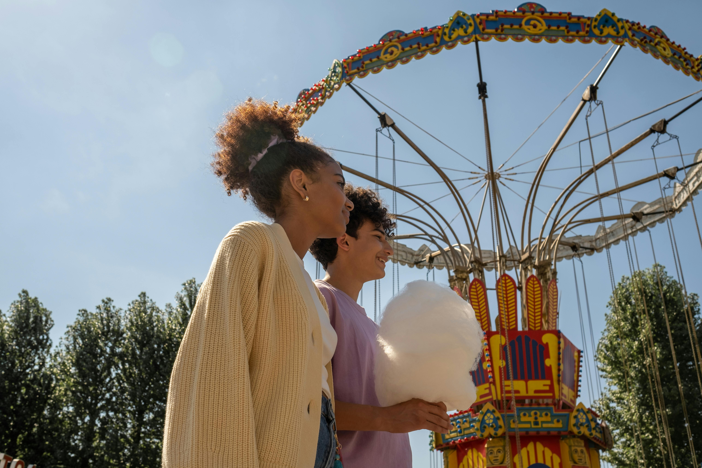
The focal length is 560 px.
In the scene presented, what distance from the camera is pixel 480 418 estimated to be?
23.4ft

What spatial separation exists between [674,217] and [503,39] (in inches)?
195

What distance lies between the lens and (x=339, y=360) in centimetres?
209

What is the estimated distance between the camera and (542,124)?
900 cm

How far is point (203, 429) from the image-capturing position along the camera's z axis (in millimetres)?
1181

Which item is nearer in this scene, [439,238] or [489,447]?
[489,447]

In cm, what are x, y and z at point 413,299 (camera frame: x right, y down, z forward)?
(22, 23, 195)

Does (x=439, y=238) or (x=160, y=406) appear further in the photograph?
(x=160, y=406)

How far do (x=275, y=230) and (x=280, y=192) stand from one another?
0.26 metres

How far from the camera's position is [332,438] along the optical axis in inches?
61.1

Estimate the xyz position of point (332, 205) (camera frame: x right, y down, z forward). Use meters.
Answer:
(-0.06, -0.09, 1.87)

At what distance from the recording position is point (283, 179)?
1886 millimetres

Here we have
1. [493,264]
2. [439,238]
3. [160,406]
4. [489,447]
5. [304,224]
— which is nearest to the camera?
[304,224]

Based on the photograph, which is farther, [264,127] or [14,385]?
[14,385]

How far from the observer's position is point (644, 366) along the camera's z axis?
49.7 ft

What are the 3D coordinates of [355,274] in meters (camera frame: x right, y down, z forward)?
(0.02, 0.18, 2.52)

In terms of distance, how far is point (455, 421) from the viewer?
7.46m

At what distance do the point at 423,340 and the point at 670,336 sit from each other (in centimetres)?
716

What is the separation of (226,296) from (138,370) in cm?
1572

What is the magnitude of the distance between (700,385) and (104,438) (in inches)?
523

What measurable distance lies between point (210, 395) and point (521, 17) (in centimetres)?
736

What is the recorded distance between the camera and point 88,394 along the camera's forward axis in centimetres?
1484

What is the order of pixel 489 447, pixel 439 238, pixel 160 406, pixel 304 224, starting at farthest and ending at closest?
pixel 160 406
pixel 439 238
pixel 489 447
pixel 304 224
